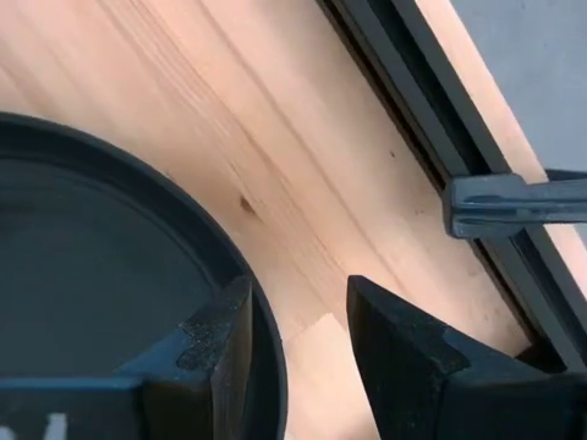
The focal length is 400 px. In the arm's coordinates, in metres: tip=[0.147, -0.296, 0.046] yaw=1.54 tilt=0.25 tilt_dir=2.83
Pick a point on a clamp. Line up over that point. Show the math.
Clamp: pixel (550, 202)
Spot straight below the gripper: (285, 256)
Gap right in the image ≈ 0.084 m
Gap up in the image ≈ 0.023 m
Image right, in the arm's axes = (cos(yaw), sin(yaw)) = (cos(1.54), sin(1.54)) = (0.031, 1.000)
Image up, in the arm's axes = (-sin(yaw), cos(yaw)) = (-1.000, 0.031)
Move = gap right × image right + gap up × image up = 0.084 × (0.031, 1.000) + 0.023 × (-1.000, 0.031) = (-0.020, 0.085) m
New position = tip + move = (0.147, -0.296) + (-0.020, 0.085) = (0.127, -0.211) m
Distance to move = √((-0.020)² + 0.085²) = 0.087 m
Lined up before the move (within 0.02 m)? 0.087 ≥ 0.02, so no
